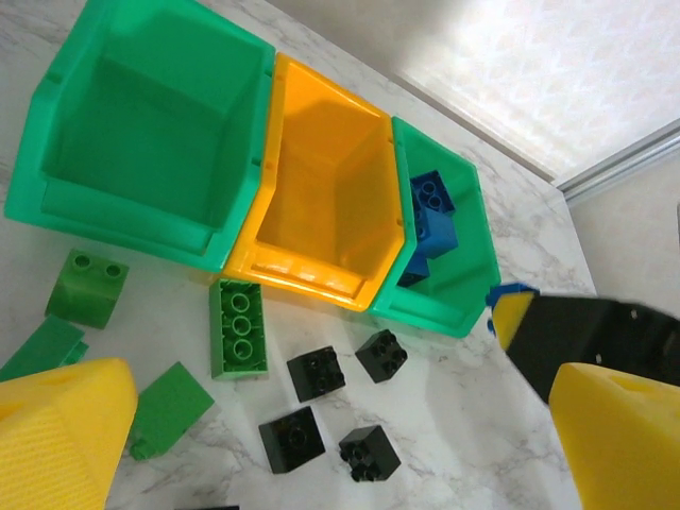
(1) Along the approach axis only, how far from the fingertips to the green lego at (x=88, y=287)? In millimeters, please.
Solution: Approx. 116mm.
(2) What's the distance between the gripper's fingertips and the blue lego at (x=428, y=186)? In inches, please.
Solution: Approx. 13.8in.
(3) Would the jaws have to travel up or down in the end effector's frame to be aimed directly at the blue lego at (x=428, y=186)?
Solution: Down.
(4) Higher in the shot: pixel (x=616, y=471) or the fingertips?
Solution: The fingertips.
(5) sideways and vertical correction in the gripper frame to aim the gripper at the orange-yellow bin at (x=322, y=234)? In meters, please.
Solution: Left by 0.021m; down by 0.099m.
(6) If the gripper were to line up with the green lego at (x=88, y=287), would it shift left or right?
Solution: Left.
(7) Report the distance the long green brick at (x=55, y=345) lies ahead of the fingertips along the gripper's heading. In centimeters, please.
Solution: Approx. 8.3cm.
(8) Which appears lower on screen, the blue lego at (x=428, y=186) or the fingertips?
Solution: The fingertips.
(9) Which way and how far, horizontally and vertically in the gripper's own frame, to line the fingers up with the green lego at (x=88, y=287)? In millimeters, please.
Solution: Left by 139mm; down by 54mm.
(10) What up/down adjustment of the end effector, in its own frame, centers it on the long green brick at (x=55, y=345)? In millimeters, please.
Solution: Down by 67mm.
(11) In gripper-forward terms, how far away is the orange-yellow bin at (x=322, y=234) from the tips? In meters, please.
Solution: Approx. 0.270m.
